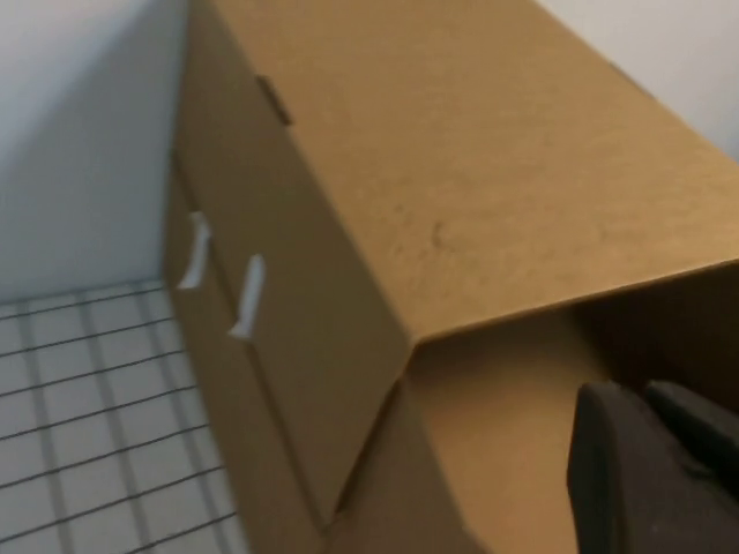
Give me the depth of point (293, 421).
~37.4 cm
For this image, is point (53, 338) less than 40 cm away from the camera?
nope
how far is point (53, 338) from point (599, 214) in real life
~43.5 cm
